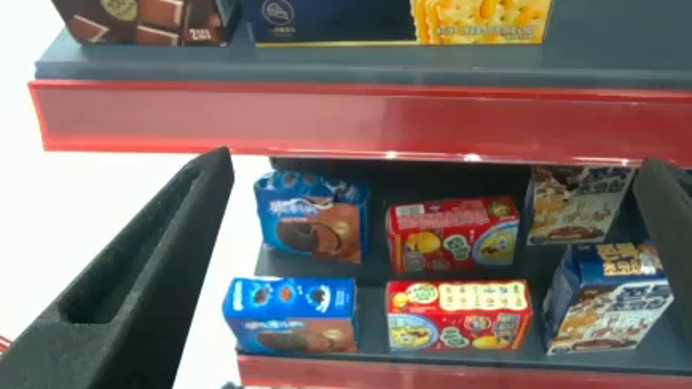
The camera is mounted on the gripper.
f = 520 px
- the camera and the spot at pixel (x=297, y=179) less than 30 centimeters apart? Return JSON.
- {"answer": false}
